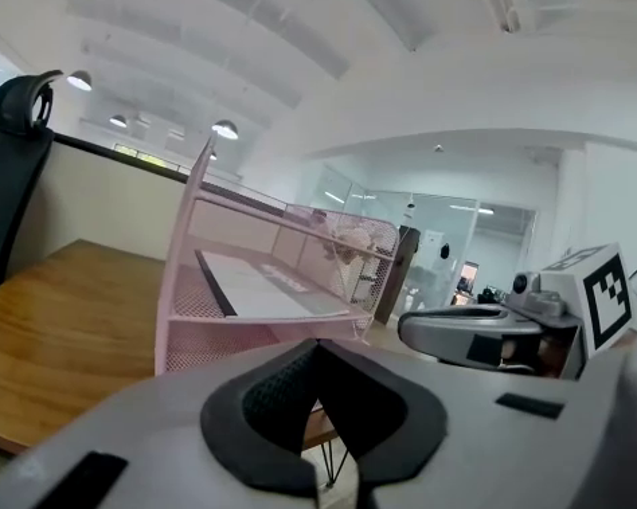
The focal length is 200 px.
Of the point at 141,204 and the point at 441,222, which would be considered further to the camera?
the point at 441,222

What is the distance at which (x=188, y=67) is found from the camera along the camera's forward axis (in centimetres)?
258.0

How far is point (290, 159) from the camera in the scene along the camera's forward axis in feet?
11.33

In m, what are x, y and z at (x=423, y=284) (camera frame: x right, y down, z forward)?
(1.757, 0.512, 3.177)

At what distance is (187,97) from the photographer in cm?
332.2

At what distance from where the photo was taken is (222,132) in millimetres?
3109

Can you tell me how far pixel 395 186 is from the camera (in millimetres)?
3627

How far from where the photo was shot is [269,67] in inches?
105.32

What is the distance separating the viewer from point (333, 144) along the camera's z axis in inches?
97.45

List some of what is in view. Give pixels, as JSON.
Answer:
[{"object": "organizer", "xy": [222, 298]}, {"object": "notebook", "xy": [268, 288]}]

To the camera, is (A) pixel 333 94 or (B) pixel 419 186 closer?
(A) pixel 333 94

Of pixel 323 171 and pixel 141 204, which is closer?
pixel 141 204

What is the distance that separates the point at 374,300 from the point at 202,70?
489.2cm

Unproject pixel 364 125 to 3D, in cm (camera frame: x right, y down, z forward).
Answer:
(55.0, -151.0, 208.4)

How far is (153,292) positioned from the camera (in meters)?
0.38

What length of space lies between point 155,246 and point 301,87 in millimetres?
4000

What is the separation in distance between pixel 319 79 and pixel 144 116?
4.47m

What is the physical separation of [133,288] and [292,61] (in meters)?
3.90
